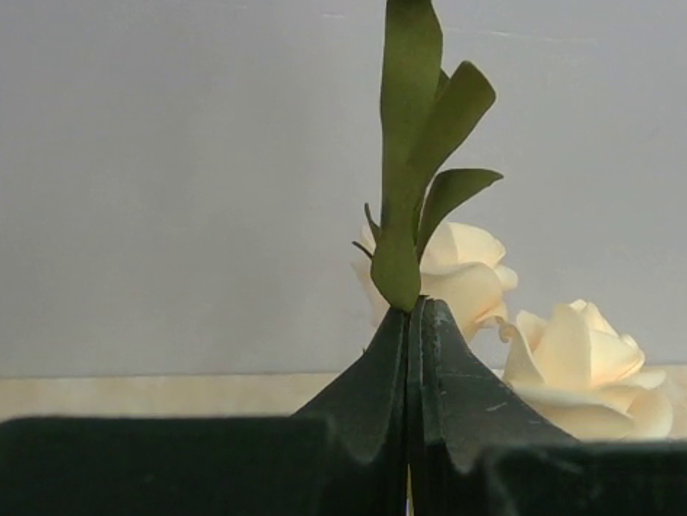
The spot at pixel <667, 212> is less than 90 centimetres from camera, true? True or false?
true
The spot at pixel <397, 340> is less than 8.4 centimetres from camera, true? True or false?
false
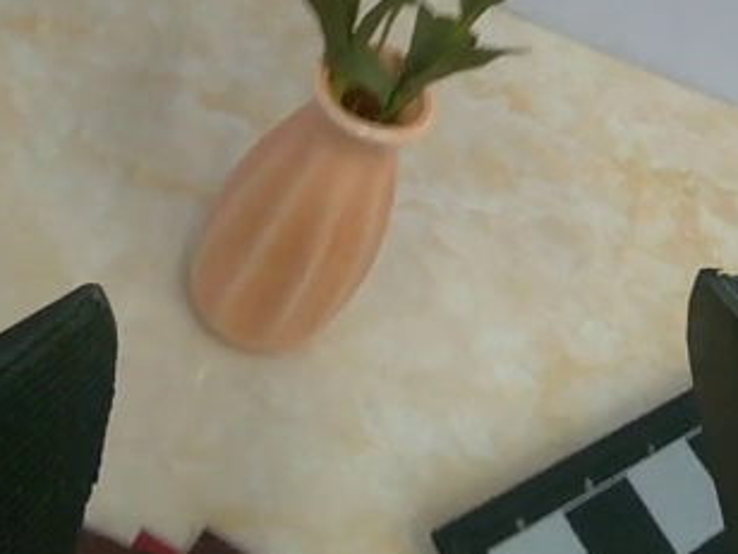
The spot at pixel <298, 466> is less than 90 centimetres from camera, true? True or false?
true
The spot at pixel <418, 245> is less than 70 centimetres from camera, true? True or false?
true
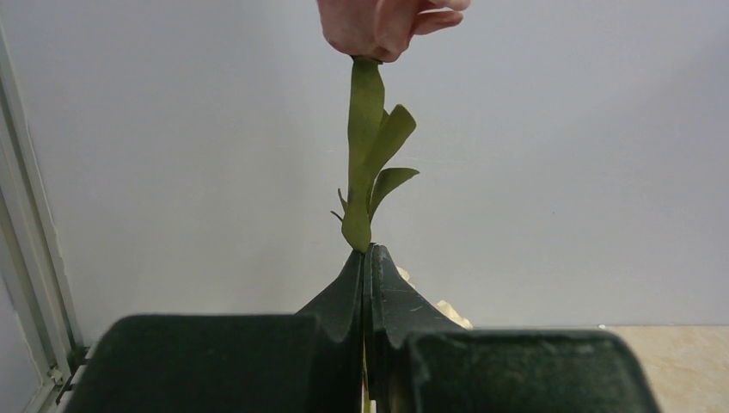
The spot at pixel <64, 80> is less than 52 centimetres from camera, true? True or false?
true
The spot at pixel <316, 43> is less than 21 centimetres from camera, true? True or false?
false
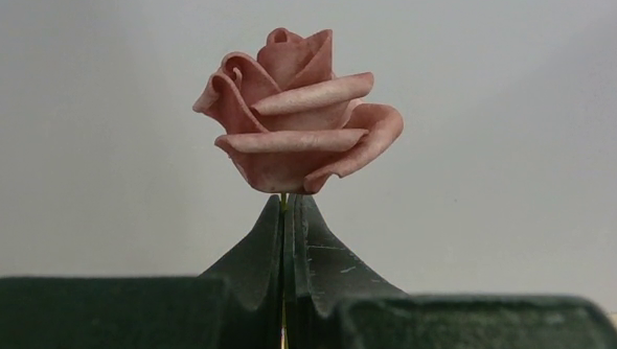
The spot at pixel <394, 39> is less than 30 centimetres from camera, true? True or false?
false
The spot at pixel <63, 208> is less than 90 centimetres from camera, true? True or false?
true
